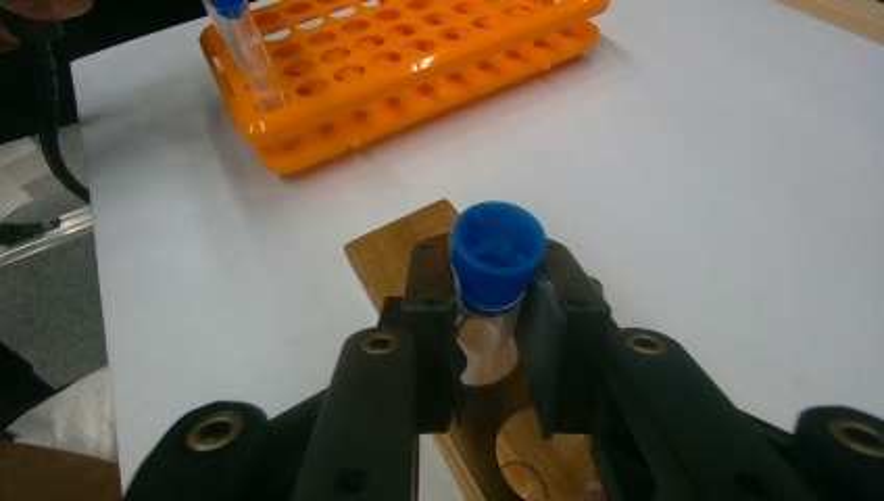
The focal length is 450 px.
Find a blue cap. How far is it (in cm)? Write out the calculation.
Pixel: (499, 251)
Endpoints: (499, 203), (499, 312)
Apparent size = 312 − 203 = 109 px
Real size ≈ 2.0 cm
Depth = focal length × real size / apparent size = 450 × 2.0 / 109 = 8.3 cm
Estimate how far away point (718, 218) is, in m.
0.234
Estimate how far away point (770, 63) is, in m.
0.305
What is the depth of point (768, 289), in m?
0.208
